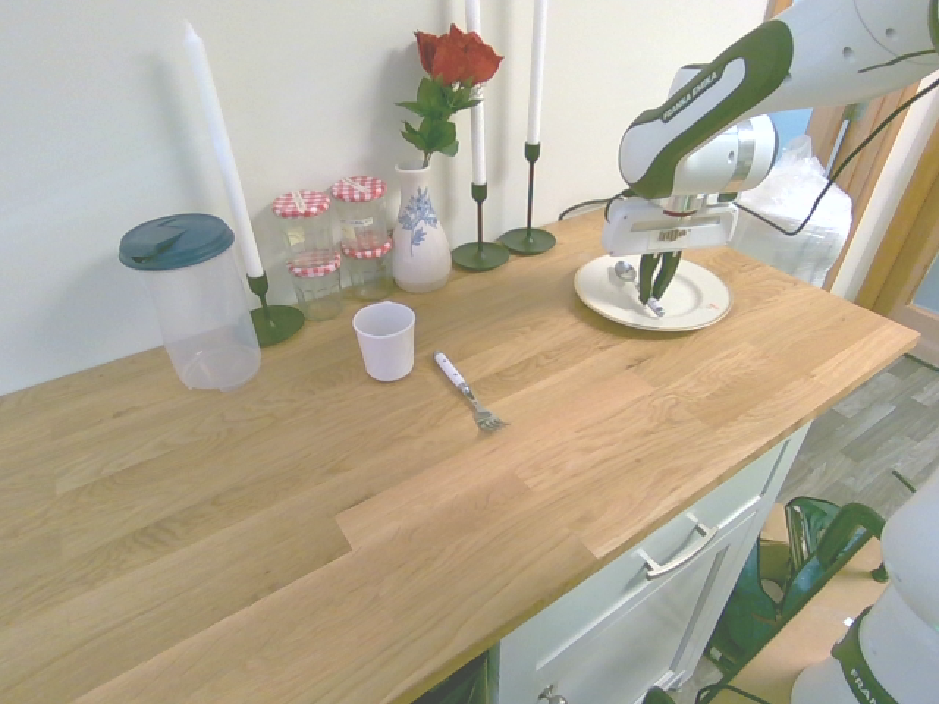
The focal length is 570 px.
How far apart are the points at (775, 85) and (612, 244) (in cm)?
34.6
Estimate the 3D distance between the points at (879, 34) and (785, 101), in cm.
8.2
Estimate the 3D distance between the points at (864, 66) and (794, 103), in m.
0.06
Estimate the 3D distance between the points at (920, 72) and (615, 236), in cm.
40.2
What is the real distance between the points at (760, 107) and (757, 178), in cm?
16.9
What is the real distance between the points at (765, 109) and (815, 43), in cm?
6.4
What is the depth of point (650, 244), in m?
0.83
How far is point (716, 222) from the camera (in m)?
0.83
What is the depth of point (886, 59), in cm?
43.1
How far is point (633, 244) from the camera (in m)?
0.83
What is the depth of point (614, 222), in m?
0.80
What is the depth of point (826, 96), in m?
0.48
